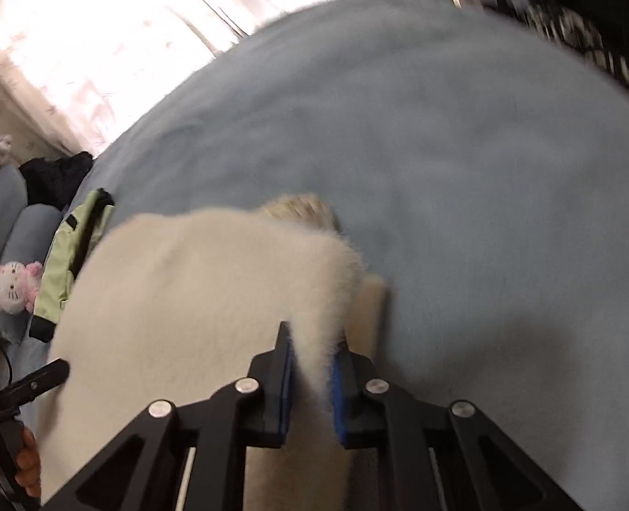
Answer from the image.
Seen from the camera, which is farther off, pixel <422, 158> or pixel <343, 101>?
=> I'd go with pixel <343, 101>.
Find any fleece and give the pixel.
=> <198, 291>
